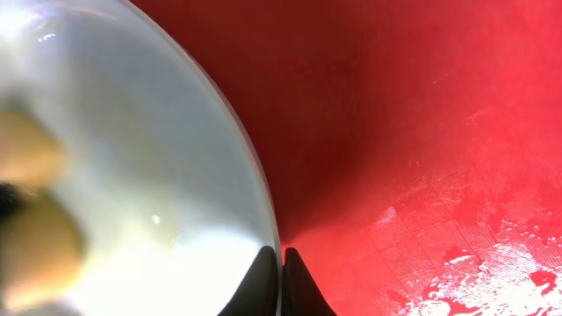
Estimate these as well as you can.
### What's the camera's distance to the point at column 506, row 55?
That's 7.1 cm.

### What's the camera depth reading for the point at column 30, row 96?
Estimated at 12.3 cm.

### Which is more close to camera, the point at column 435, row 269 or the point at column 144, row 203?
Going with the point at column 435, row 269.

